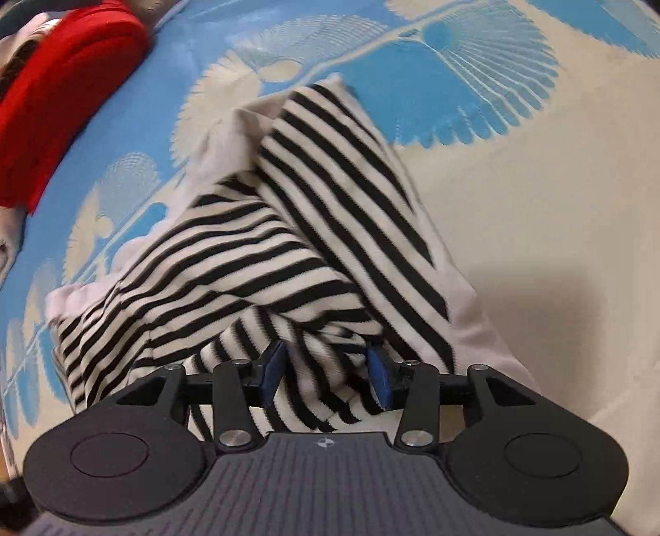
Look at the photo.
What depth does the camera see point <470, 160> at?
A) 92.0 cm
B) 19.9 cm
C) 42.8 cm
B) 19.9 cm
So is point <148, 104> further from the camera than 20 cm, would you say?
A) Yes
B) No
A) Yes
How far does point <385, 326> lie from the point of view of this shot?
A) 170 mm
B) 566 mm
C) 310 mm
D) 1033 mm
A) 170 mm
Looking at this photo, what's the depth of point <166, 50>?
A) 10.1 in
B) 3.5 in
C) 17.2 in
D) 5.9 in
C) 17.2 in
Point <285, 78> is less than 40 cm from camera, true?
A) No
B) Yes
B) Yes
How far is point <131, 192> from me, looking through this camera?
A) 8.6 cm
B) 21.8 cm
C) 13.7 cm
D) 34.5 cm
D) 34.5 cm
